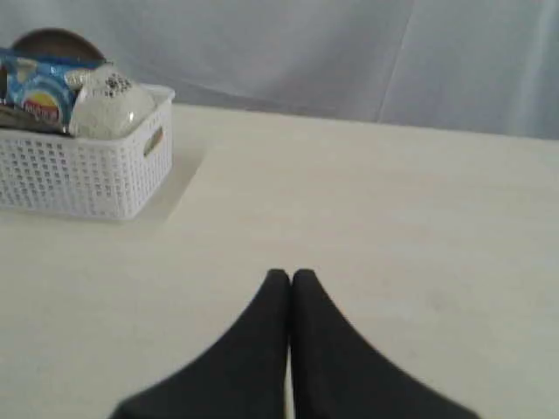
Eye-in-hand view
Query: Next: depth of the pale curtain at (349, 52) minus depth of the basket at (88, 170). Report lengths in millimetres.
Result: ~565 millimetres.
